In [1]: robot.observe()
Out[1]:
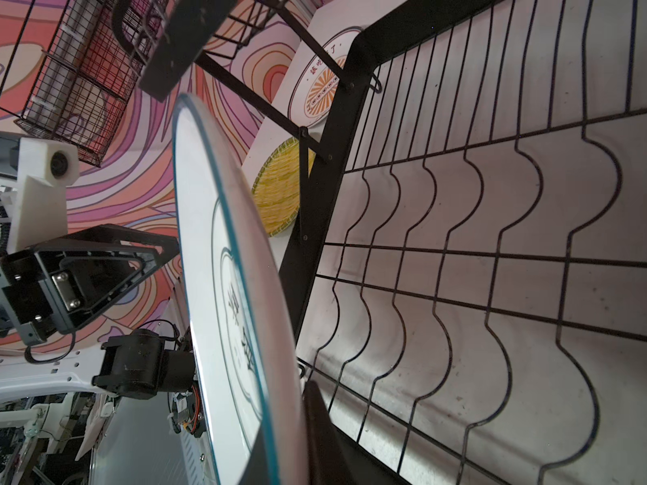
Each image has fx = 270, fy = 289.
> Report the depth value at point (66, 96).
17.9 inches
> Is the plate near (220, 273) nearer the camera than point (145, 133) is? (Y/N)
Y
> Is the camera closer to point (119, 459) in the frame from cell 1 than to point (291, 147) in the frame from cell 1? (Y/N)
N
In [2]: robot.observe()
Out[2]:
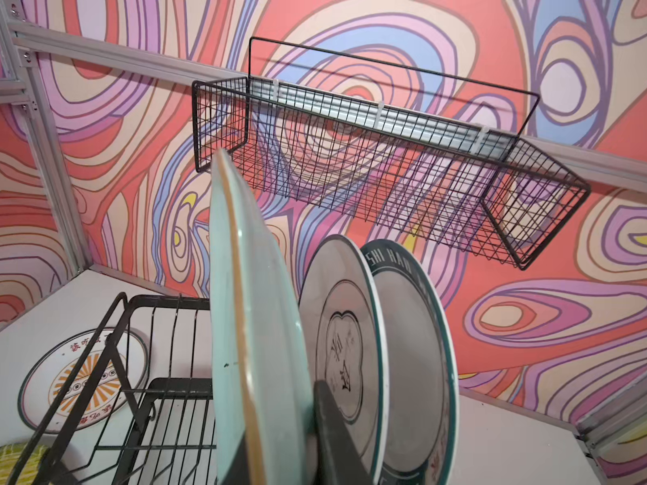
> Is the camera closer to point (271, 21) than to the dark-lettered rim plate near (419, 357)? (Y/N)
N
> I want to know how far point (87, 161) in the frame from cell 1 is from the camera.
20.0 inches
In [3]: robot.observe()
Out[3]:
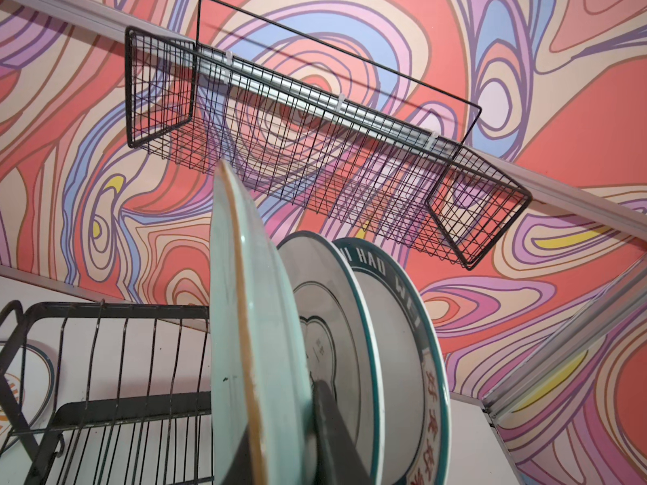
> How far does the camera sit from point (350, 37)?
14.4 inches
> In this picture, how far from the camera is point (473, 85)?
15.9 inches
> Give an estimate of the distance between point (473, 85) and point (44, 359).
28.7 inches
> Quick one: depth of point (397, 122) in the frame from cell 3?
14.5 inches
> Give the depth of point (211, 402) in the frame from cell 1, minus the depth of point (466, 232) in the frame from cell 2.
-12.0 inches
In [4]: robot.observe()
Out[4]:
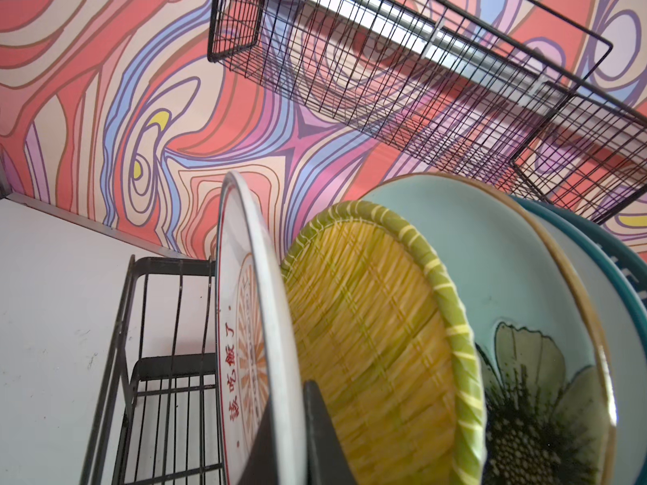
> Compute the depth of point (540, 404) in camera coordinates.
4.6 inches
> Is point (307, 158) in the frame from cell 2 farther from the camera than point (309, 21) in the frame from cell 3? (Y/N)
Y
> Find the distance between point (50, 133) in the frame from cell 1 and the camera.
18.0 inches
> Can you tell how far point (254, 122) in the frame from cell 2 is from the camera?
17.6 inches
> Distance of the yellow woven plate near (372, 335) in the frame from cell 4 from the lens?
5.4 inches
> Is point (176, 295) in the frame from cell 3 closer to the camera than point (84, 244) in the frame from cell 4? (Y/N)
N
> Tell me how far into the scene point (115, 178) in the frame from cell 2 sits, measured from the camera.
20.9 inches
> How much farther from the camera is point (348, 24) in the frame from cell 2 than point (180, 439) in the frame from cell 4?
2.5 inches
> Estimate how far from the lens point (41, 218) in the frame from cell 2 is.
20.6 inches
